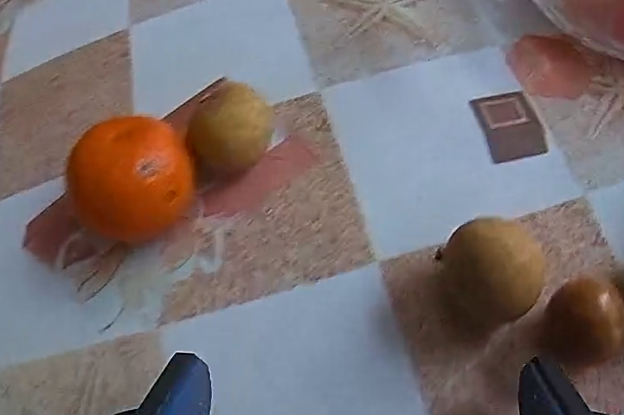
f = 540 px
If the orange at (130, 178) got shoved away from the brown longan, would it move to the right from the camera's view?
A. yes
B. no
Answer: B.
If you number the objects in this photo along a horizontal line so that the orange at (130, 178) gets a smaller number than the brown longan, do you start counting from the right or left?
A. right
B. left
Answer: B.
